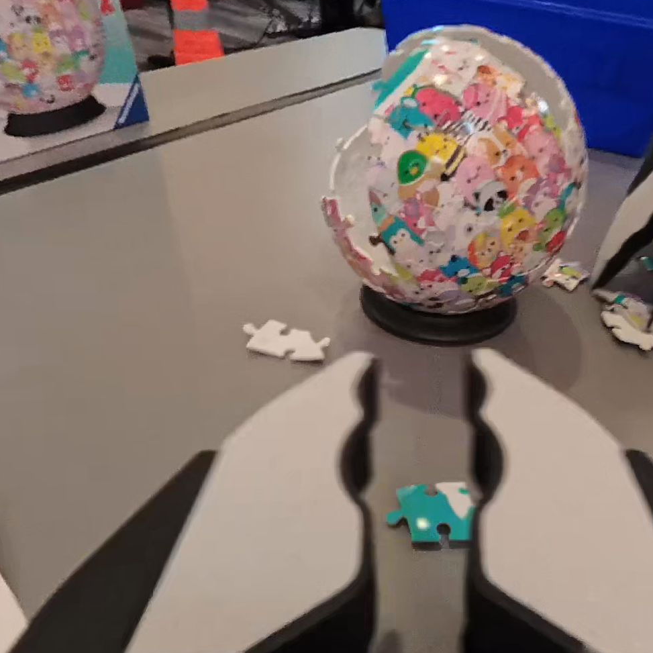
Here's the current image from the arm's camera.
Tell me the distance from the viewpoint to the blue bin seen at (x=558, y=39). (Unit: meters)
The estimated depth of the blue bin seen at (x=558, y=39) from the camera is 0.469m.
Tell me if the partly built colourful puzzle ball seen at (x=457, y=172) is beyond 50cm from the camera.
no
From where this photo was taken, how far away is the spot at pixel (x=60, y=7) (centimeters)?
The estimated depth of the spot at pixel (x=60, y=7) from the camera is 47.2cm.
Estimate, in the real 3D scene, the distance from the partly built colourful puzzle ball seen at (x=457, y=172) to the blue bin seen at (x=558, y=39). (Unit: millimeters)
Between the partly built colourful puzzle ball seen at (x=457, y=172) and the blue bin seen at (x=558, y=39), the distance is 349mm.
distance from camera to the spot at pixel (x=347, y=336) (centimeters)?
From the lens, the spot at pixel (x=347, y=336) is about 28.9cm away.
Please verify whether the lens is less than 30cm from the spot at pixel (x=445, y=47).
yes
